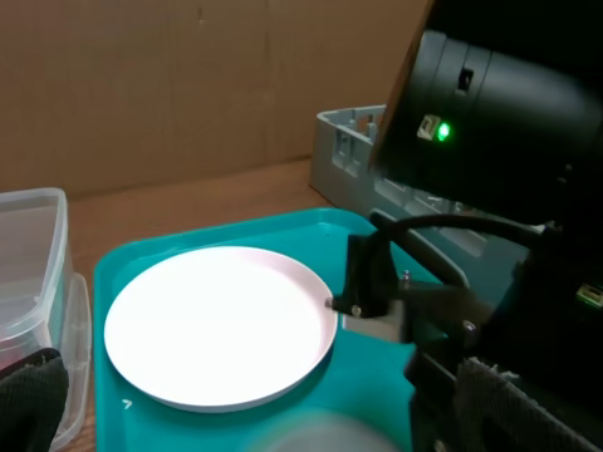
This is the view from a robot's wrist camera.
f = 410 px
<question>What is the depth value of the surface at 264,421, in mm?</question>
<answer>269</answer>
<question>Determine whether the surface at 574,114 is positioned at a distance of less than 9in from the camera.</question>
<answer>yes</answer>
